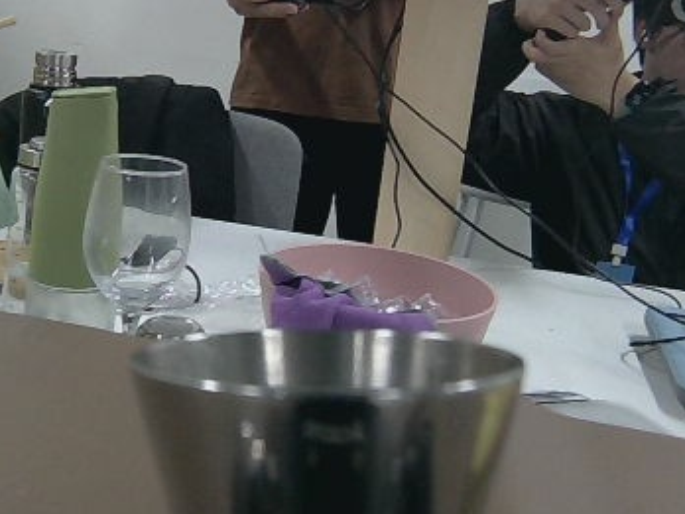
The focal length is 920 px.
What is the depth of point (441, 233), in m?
1.105
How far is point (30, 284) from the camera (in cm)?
70.4
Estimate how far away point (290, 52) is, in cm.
153.2
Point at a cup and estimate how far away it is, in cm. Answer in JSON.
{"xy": [325, 457], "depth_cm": 14.8}
